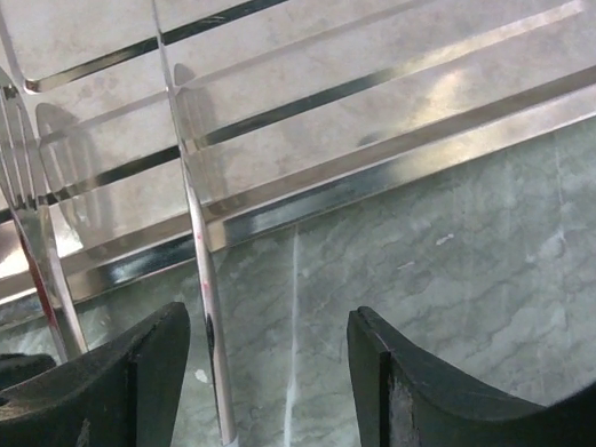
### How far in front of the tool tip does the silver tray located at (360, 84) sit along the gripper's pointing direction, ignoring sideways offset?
8.9 centimetres

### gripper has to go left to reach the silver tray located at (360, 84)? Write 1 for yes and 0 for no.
0

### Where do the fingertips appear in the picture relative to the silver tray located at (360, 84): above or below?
below

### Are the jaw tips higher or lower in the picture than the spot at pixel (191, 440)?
higher

